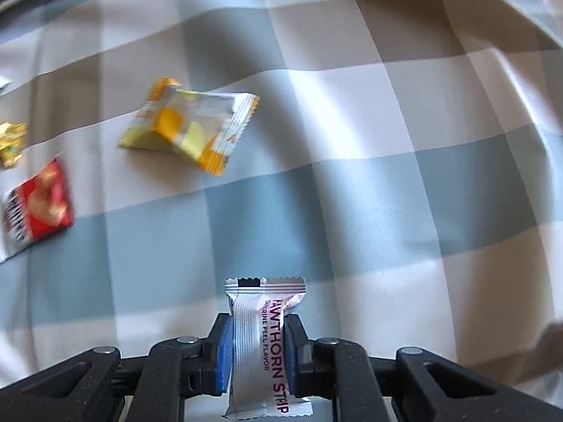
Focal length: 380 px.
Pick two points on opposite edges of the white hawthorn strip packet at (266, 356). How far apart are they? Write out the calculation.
True size ≈ 5.4 cm
Endpoints: (265, 278), (268, 417)
Apparent size = √((268 − 265)² + (417 − 278)²) = 139 px
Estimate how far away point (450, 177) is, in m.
0.206
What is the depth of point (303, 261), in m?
0.205
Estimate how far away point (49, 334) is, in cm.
20.9
